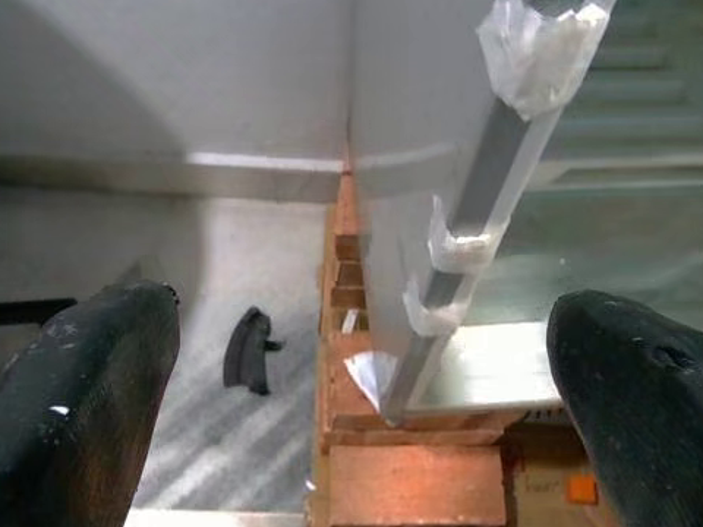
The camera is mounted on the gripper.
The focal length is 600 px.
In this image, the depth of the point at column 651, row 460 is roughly seven centimetres.
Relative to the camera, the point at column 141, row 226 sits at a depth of ninety centimetres.
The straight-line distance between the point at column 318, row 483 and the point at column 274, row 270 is thirty-two centimetres.
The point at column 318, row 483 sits seventy-one centimetres from the camera.
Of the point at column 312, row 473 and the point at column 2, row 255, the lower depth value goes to the point at column 312, row 473.
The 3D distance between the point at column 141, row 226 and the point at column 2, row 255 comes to twenty-one centimetres.
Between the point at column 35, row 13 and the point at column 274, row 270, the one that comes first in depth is the point at column 35, row 13.
